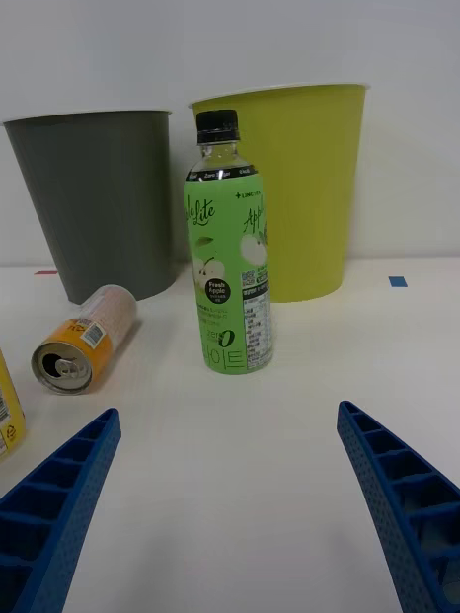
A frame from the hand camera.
pixel (432, 186) or pixel (257, 258) nearer to camera
pixel (257, 258)
Between the green bottle @ (230, 255) and pixel (361, 446), which is further from where the shot was taken?
green bottle @ (230, 255)
Is pixel (108, 45) further away from the camera than the can @ (85, 340)? Write 1 for yes and 0 for no.
1
Tell me how far into the scene pixel (348, 114) sits, measured from the camera. Answer in cm.
39.2
depth from camera for pixel (105, 194)
Answer in cm.
44.1
Not the pixel distance, the real one: how far is pixel (348, 114) from the can @ (85, 340) (cm)?
33.7
